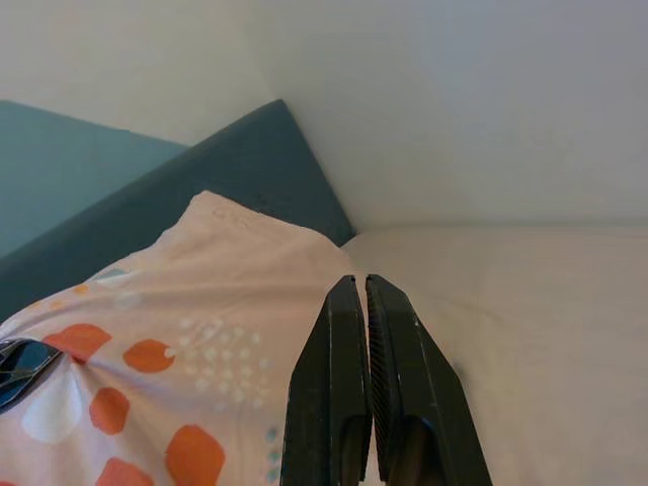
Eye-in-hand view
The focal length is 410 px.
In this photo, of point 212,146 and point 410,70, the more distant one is point 212,146.
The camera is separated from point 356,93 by 932 mm.
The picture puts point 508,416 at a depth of 487 mm.
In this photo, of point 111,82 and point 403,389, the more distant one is point 111,82.
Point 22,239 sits 802 mm from the camera.
